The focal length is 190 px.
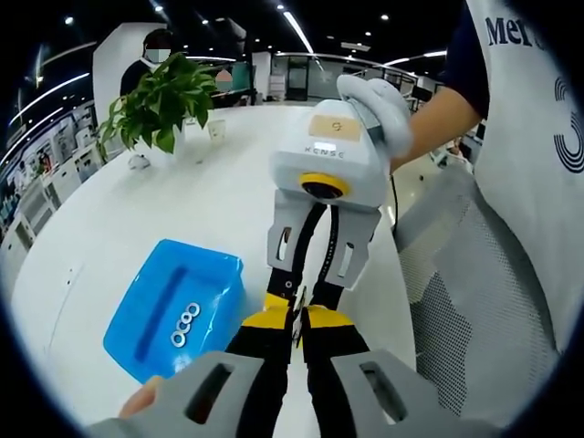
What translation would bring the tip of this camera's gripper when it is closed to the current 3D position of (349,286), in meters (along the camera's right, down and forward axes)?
(0.037, -0.008, 0.020)

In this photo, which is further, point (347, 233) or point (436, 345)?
point (436, 345)

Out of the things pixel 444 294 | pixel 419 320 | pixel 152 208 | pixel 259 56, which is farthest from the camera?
pixel 259 56

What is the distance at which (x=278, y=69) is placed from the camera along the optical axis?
475.7 cm

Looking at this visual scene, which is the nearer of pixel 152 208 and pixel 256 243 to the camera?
pixel 256 243

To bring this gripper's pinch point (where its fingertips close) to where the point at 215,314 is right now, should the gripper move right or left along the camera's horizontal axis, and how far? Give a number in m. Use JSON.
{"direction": "left", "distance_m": 0.077}

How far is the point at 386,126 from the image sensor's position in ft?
0.276

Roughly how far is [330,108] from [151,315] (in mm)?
279

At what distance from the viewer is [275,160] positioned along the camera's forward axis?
0.311ft

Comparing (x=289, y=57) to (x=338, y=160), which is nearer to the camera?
(x=338, y=160)

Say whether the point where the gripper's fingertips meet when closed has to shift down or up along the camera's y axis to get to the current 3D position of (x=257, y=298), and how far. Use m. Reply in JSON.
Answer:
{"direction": "down", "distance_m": 0.037}

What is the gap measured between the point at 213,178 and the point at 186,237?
0.197 meters

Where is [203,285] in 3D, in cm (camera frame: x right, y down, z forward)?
(-11.9, 8.5, 21.9)

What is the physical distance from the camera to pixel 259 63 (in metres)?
4.496

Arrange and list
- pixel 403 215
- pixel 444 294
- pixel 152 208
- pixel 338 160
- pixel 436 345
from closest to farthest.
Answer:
pixel 338 160 → pixel 436 345 → pixel 444 294 → pixel 403 215 → pixel 152 208

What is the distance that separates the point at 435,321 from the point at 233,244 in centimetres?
32.3

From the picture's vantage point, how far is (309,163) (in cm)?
8.8

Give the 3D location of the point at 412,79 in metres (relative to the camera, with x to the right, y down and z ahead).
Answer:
(3.620, -4.330, 3.932)

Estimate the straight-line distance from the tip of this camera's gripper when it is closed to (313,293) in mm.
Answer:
30

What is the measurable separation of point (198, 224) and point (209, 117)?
116.1 centimetres

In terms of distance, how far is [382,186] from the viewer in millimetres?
96

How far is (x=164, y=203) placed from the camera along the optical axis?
0.352 metres

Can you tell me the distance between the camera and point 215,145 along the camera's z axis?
618 millimetres

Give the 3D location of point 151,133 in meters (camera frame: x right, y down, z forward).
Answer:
(-0.369, -0.221, 0.355)

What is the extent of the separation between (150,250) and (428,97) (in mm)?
5430

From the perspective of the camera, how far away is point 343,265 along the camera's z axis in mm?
138

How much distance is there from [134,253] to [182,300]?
151 mm
